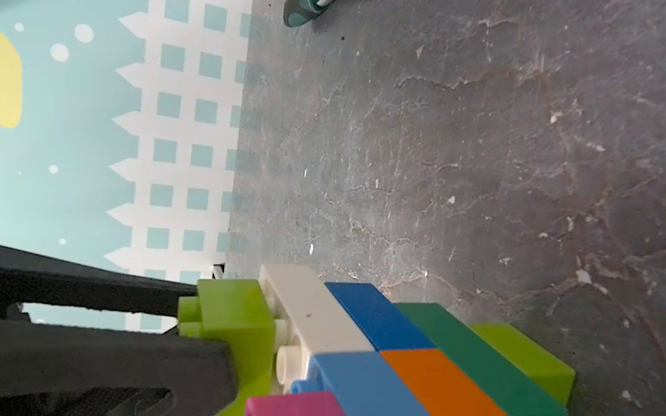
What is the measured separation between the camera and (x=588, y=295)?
135 millimetres

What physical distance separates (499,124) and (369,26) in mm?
145

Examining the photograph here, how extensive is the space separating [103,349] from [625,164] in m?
0.139

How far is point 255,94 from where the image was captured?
58.2cm

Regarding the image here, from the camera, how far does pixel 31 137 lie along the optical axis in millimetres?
666

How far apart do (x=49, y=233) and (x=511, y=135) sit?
0.684 meters

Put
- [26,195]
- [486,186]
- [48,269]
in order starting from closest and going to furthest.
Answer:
[48,269], [486,186], [26,195]

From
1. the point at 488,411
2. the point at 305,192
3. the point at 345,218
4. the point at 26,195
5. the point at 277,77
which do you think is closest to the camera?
the point at 488,411

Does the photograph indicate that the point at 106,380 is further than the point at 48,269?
No

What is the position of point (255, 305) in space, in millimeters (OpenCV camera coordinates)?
(-24, 28, 153)

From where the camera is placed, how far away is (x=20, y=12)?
637 mm

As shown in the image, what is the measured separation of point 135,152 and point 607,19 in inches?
26.34

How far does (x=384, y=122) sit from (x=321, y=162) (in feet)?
0.318

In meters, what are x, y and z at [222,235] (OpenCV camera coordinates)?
(-0.166, 0.042, 0.768)

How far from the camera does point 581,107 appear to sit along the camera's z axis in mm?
145

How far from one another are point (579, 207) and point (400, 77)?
13.5 centimetres

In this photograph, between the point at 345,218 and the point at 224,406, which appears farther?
the point at 345,218

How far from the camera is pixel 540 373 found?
0.444 feet

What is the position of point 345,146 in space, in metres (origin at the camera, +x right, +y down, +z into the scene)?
(0.009, -0.036, 0.320)

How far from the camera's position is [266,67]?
54.2 centimetres

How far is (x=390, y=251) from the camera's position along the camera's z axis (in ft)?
0.818

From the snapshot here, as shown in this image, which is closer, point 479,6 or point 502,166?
point 502,166

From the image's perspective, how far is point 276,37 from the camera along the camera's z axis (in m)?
0.509
